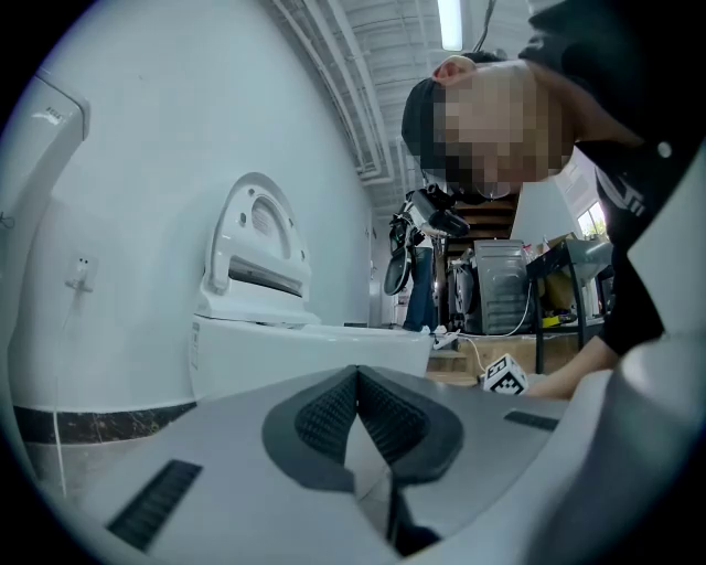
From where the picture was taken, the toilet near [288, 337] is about 21.8 cm away.
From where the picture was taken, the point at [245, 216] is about 41.7 cm away.
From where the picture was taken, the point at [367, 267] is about 254.7 cm away.
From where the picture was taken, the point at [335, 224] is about 151.3 cm away.
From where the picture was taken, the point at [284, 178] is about 83.2 cm away.
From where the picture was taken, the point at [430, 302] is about 148.1 cm away.
